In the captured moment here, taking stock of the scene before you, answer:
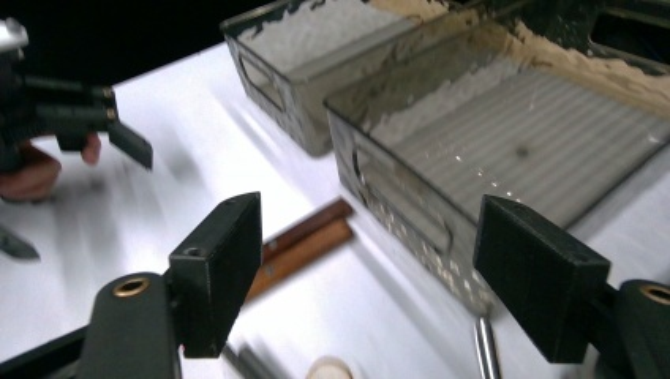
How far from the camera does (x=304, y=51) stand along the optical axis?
0.400 meters

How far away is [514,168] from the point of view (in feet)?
0.859

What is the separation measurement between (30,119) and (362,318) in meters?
0.262

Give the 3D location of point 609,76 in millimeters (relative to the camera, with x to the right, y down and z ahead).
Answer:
(243, -100, 301)

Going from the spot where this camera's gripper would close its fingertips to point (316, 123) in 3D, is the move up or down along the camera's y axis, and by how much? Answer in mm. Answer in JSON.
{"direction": "up", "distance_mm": 59}

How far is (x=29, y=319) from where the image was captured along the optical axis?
0.237 metres

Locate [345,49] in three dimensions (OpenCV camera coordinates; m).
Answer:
(0.013, -0.171, 0.419)

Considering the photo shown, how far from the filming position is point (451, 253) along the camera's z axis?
180 millimetres

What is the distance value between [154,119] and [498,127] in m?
0.356

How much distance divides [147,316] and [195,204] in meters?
0.248

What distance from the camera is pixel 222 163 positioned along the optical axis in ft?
1.042

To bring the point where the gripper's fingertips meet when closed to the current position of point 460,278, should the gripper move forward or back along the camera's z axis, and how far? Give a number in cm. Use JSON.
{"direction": "forward", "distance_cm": 7.3}

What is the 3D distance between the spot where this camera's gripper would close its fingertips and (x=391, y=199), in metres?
0.102

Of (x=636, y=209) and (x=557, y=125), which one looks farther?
(x=557, y=125)

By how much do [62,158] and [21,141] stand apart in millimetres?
135

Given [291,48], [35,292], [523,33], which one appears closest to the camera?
[35,292]

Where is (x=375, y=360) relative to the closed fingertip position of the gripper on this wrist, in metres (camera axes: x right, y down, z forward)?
(0.013, 0.087, 0.074)

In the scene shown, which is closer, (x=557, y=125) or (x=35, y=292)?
(x=35, y=292)

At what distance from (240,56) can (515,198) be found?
0.264 m

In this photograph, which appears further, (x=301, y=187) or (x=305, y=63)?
(x=305, y=63)

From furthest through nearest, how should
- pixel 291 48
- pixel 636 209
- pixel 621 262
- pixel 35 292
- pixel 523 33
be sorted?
pixel 291 48, pixel 523 33, pixel 35 292, pixel 636 209, pixel 621 262

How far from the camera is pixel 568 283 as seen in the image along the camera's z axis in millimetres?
65

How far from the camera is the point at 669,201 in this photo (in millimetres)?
226

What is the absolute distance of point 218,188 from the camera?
0.971 ft

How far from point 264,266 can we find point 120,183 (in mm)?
188

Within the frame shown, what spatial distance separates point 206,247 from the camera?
69mm

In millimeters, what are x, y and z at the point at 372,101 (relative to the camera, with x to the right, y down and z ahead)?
(27, -65, 253)
